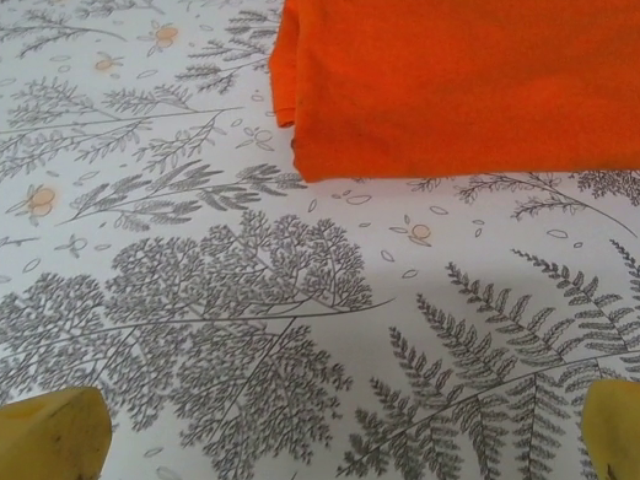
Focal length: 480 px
Query: Depth reading at point (x=107, y=34), in cm?
Result: 29.6
Query: Between point (x=386, y=27) and point (x=370, y=230), what's closest to the camera?
Result: point (x=370, y=230)
Query: Where along the depth axis is the orange t-shirt at pixel (x=498, y=41), counting from the camera, in cm?
Result: 24.4
